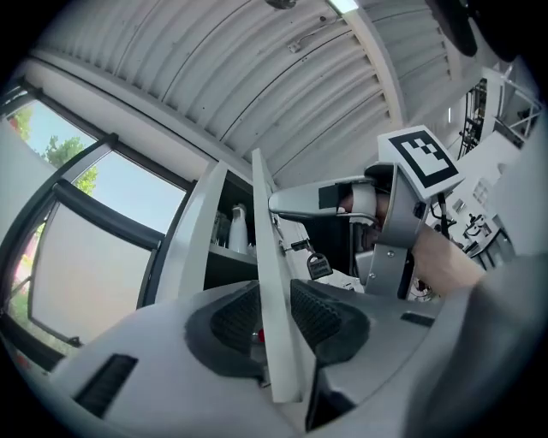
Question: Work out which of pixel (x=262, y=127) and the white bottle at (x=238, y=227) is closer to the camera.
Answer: the white bottle at (x=238, y=227)

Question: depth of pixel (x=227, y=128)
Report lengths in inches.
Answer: 42.6 in

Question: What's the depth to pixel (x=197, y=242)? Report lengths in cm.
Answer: 16.6 cm

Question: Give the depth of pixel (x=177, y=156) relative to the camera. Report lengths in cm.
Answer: 90.6 cm

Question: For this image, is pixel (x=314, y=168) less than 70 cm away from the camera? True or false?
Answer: false

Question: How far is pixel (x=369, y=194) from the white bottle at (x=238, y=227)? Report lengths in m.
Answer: 0.332 m

